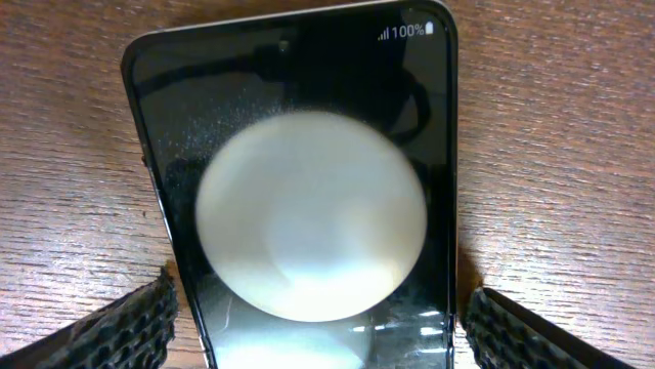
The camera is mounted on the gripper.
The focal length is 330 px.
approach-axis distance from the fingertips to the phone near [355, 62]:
9 millimetres
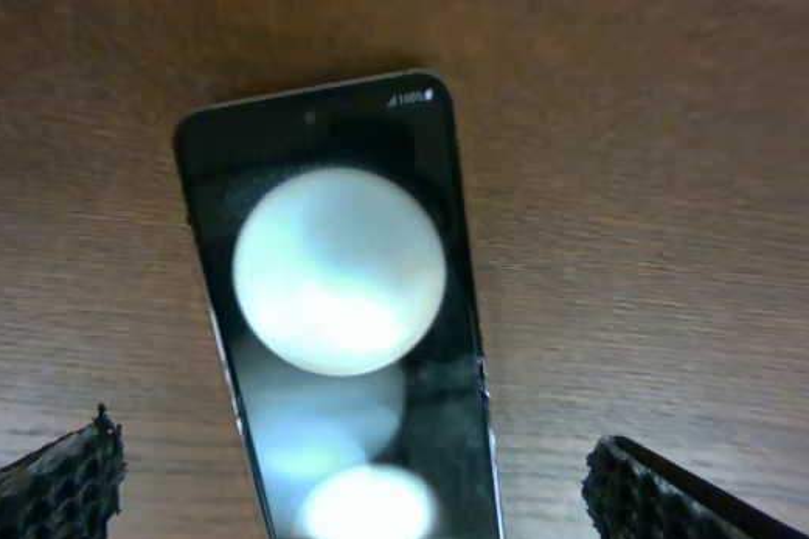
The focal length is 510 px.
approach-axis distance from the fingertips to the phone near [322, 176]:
64 millimetres
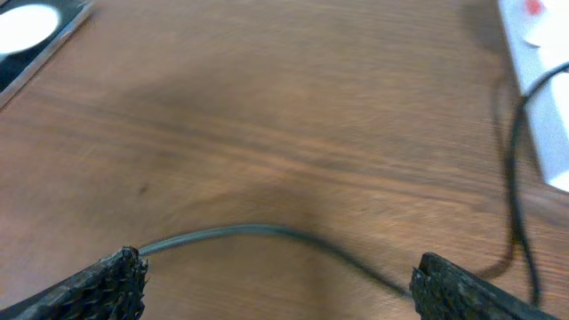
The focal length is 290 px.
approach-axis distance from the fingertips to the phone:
162 millimetres
